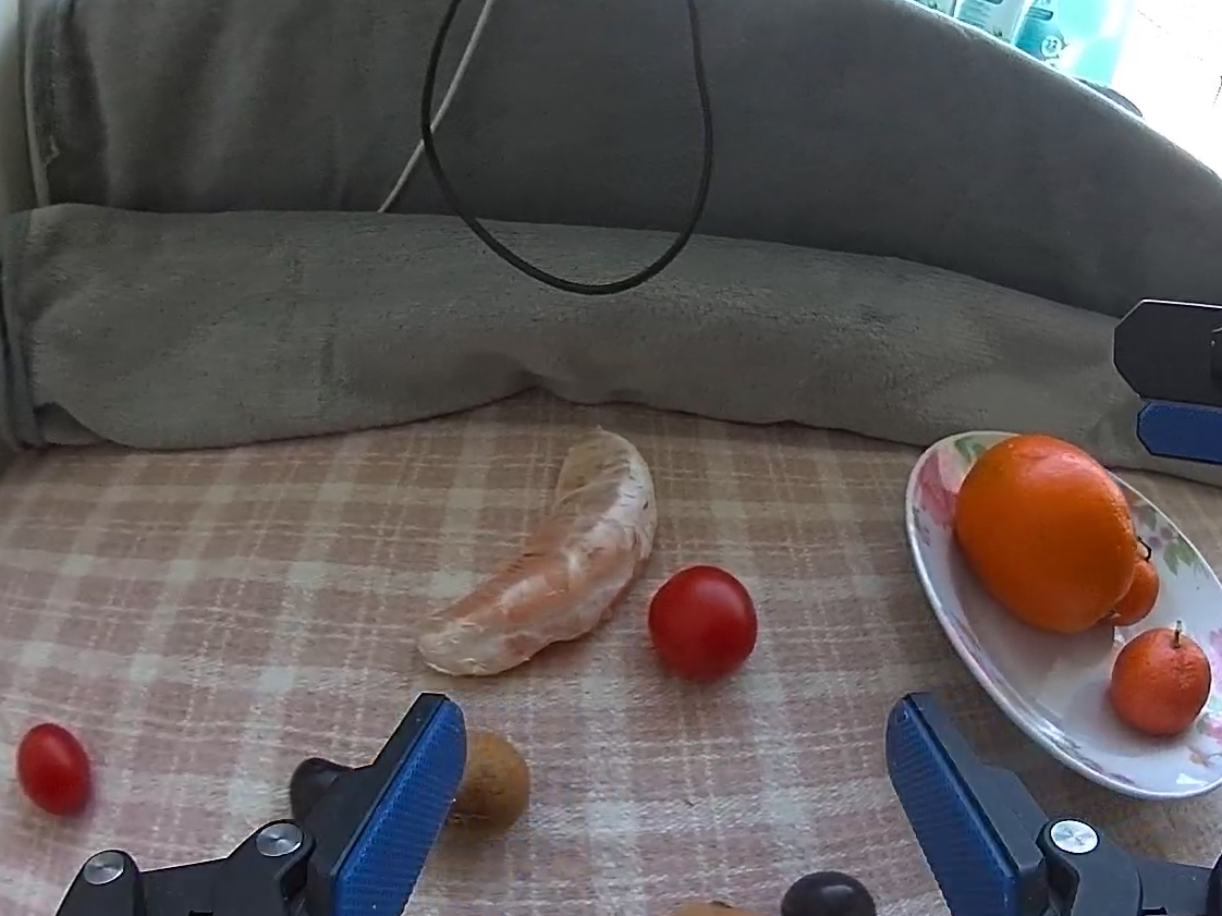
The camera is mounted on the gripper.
Moving the peeled pomelo segment only sideways to close the gap with the dark grape at (829,914), does it go right or left?
1: right 2: left
1
Is a leftward sweep from the image centre the one that risks meeting the dark grape at (829,914)?
1: yes 2: no
2
If this photo were rotated 180 degrees, which would then sit nearer the top edge, the dark grape at (829,914) or the peeled pomelo segment?
1: the dark grape 2: the peeled pomelo segment
1
Suppose the checked cloth at (200,563) and a cup placed at the exact middle of the image trade positions. Which way does the cup travel, right or left?
1: right 2: left
2
